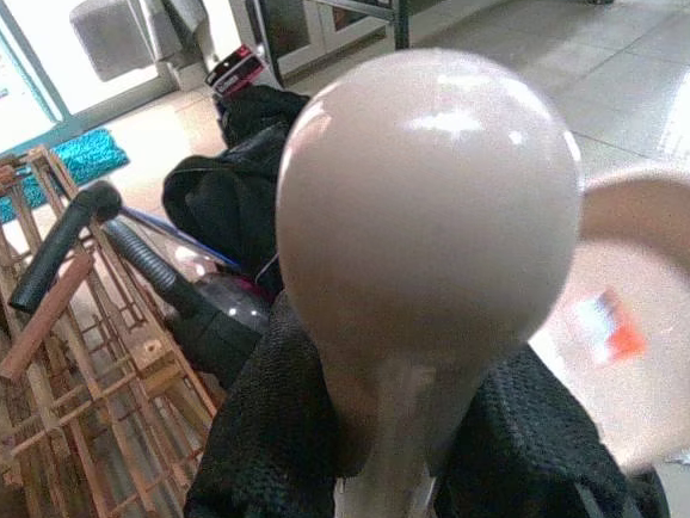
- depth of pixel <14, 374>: 41.4 cm
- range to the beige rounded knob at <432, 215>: 5.9 cm
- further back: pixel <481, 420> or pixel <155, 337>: pixel <155, 337>
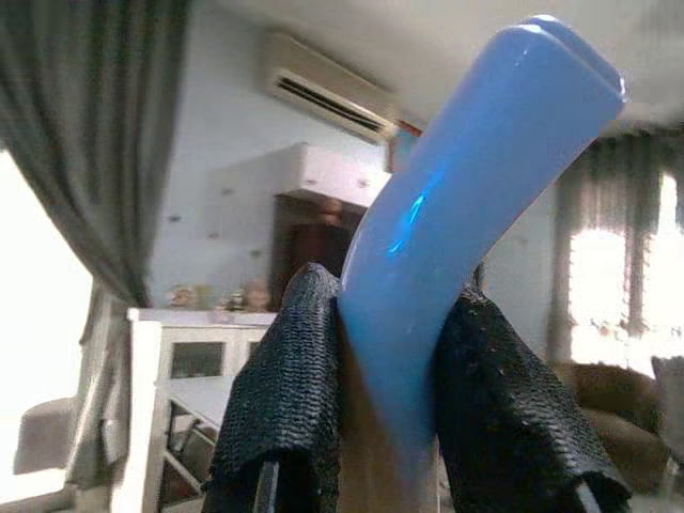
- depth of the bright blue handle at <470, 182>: 7.1 cm
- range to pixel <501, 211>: 7.4 cm
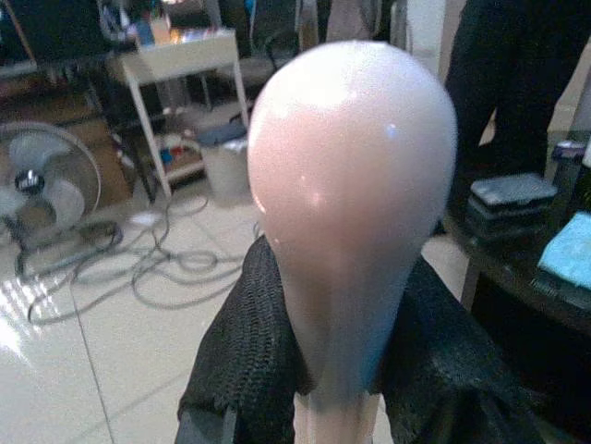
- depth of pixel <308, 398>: 7.7 cm
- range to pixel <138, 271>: 132.7 cm
